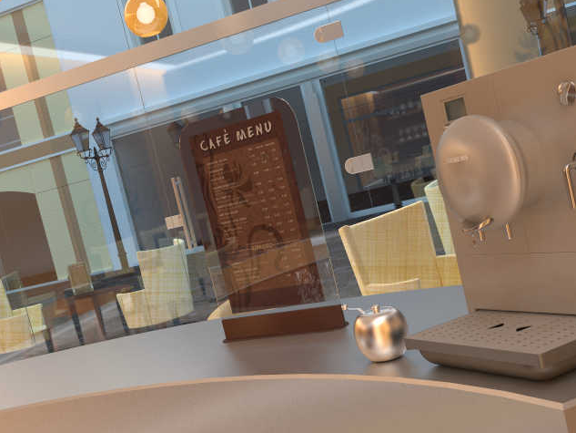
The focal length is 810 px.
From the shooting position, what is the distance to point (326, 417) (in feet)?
3.71

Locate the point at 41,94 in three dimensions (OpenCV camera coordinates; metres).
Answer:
(-2.11, -1.04, 6.82)

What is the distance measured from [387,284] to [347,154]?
79.9 inches

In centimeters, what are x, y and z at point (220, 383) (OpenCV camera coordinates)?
(-10, 26, 124)

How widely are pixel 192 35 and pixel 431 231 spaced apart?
94.3 inches

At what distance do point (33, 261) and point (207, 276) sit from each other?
5.51 ft

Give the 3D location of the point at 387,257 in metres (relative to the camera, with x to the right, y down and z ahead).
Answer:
(0.59, 0.25, 4.87)

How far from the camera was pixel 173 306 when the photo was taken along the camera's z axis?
6.73 metres

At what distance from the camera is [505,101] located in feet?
3.22

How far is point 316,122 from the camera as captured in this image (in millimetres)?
6218

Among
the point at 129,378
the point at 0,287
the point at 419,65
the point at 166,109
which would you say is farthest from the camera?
the point at 0,287

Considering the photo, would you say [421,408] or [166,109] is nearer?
[421,408]

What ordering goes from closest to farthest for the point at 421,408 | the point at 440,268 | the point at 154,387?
the point at 421,408 < the point at 154,387 < the point at 440,268

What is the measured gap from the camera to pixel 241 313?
151 centimetres

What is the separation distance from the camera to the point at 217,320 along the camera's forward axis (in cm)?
179

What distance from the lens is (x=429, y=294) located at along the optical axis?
1517 mm

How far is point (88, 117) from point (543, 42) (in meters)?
3.57

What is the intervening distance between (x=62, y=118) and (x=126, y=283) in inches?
59.5

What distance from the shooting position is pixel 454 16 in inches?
231

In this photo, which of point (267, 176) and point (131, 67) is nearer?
point (267, 176)

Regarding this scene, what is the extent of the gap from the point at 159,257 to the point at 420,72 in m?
2.56

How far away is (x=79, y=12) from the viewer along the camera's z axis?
6.64 meters
